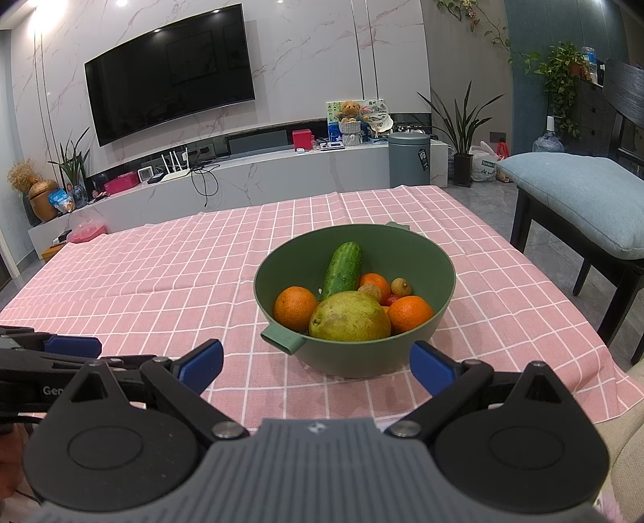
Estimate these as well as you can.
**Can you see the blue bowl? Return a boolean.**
False

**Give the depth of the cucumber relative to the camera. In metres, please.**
0.311 metres

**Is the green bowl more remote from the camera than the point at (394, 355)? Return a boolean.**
True

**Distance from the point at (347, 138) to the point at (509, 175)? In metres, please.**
1.360 metres

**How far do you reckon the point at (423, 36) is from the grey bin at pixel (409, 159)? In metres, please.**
0.994 metres

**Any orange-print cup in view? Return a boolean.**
False

